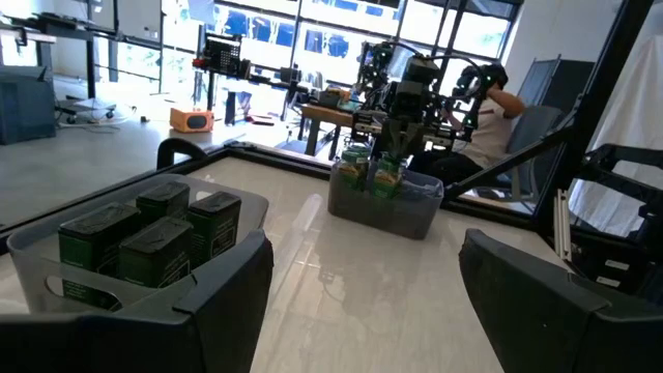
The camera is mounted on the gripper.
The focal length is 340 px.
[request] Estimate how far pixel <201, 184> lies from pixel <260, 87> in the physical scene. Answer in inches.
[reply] Straight line: 113.1 in.
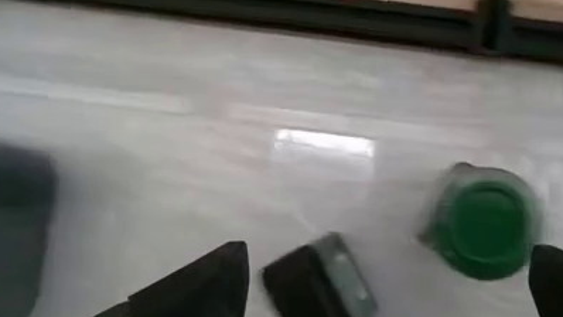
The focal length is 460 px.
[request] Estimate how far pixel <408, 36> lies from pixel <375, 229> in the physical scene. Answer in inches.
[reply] Straight line: 4.9 in.
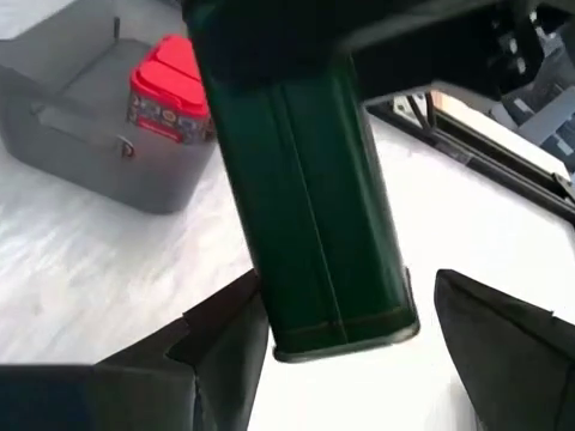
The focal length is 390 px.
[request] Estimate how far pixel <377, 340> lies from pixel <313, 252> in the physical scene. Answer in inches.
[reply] Straight line: 1.0 in.
